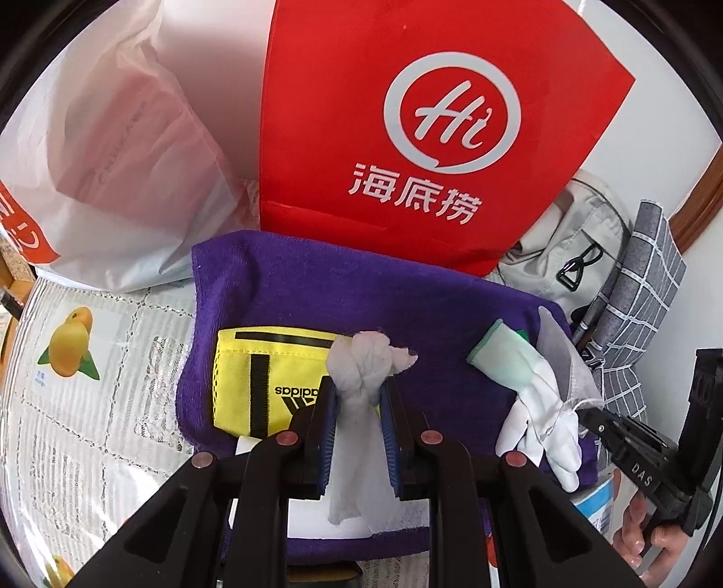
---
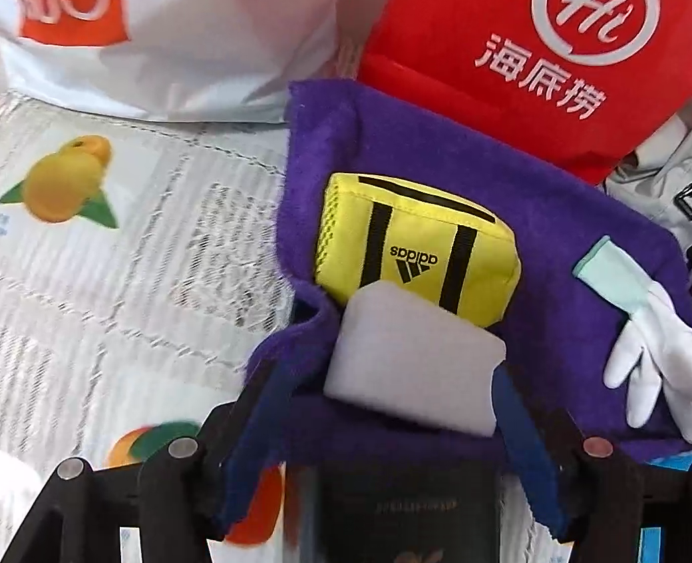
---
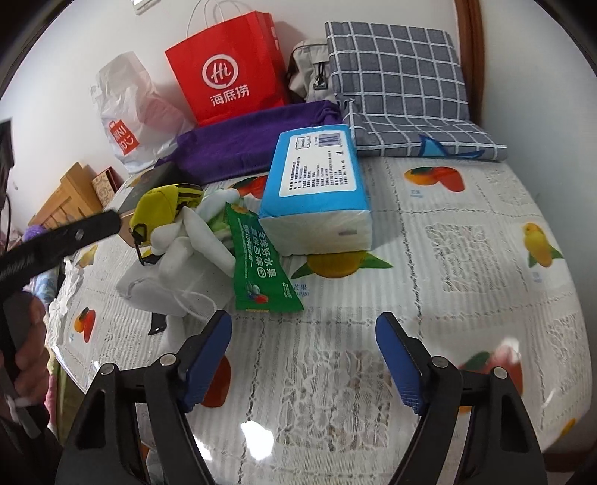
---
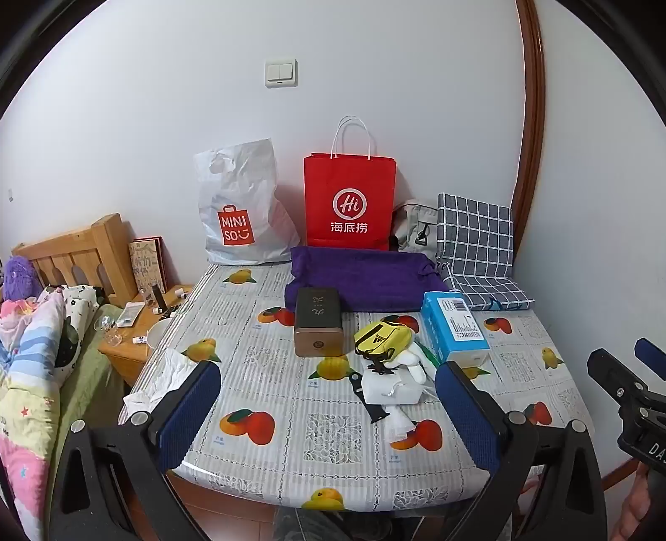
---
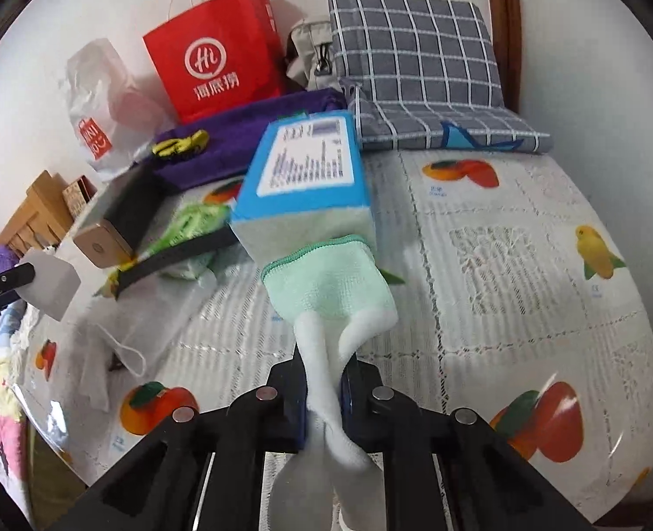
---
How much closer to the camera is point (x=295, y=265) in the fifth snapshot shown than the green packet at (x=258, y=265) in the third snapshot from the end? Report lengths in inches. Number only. 1.9
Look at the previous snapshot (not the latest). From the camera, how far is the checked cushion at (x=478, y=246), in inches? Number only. 24.7
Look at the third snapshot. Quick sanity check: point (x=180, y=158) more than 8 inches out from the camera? yes
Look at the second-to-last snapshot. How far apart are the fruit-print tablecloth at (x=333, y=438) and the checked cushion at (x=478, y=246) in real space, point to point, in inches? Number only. 23.5
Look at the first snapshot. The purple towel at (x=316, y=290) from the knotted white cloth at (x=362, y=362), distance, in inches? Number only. 4.0
